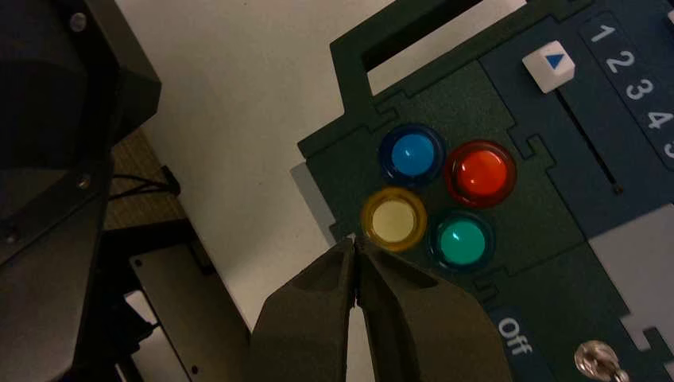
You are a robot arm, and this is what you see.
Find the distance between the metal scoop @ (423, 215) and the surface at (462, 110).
I can't spot any metal scoop.

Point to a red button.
(481, 174)

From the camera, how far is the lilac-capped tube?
This photo doesn't show any lilac-capped tube.

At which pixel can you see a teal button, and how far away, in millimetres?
(461, 241), 157 mm

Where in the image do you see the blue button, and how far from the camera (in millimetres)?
(410, 153), 161 mm

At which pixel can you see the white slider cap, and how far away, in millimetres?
(551, 67), 143 mm

